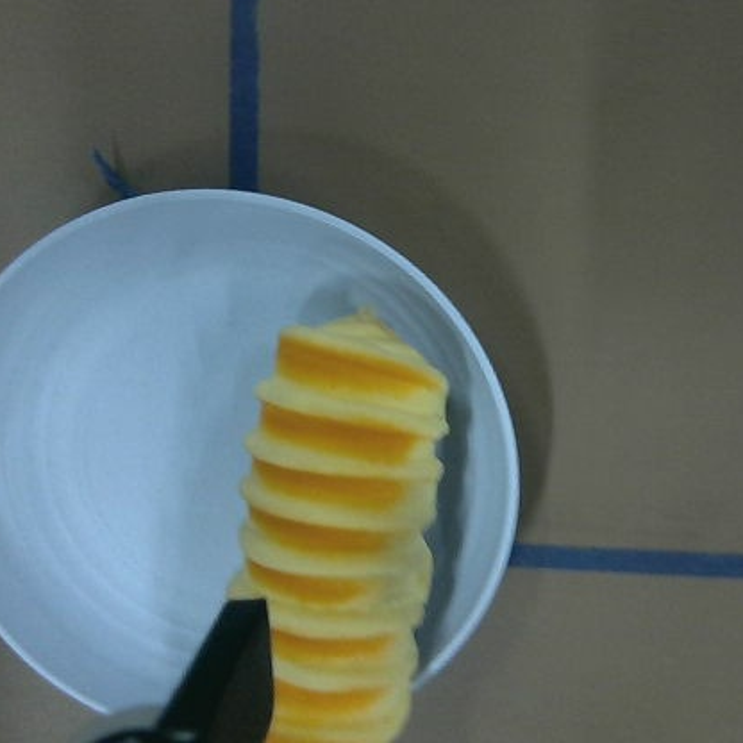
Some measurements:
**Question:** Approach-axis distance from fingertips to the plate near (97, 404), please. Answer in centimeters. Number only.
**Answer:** 14.2

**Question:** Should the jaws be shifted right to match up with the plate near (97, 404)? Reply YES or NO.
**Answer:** NO

